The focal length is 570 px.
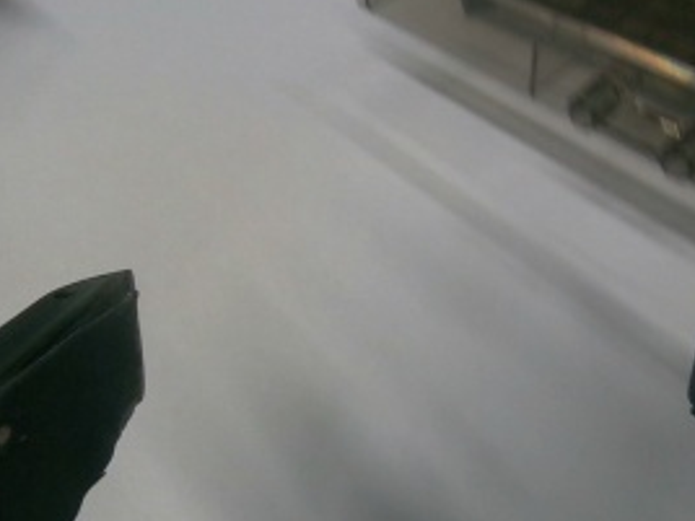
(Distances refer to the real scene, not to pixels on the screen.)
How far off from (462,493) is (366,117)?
0.461 feet

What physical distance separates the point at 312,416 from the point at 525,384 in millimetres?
58

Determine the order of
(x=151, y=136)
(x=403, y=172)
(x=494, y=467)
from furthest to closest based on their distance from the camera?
1. (x=151, y=136)
2. (x=403, y=172)
3. (x=494, y=467)

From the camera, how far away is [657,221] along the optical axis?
17.2cm

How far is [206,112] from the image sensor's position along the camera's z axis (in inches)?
9.28

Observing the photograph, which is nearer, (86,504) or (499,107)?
(86,504)

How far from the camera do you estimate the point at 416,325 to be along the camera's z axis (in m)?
0.164

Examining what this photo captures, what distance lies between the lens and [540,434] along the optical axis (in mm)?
141

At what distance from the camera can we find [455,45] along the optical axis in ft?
0.575

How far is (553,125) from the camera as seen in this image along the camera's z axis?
20.1cm

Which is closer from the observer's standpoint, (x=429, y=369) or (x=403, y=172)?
(x=429, y=369)

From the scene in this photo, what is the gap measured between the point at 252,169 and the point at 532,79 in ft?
0.344

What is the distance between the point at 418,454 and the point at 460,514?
0.017 m

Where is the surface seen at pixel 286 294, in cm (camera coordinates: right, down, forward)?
(-1.9, 1.1, 17.8)

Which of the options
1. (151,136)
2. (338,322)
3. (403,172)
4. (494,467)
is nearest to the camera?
(494,467)

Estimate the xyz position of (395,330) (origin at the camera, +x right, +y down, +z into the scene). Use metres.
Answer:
(0.014, 0.020, 0.164)

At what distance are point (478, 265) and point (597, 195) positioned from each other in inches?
1.86

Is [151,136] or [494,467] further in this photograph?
[151,136]

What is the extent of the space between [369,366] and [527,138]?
0.102 metres

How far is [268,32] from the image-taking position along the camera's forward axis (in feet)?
0.862

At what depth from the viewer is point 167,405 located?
16.2 cm

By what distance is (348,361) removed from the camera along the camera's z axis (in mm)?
161

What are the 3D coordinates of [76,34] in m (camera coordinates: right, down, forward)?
(-0.138, -0.115, 0.288)
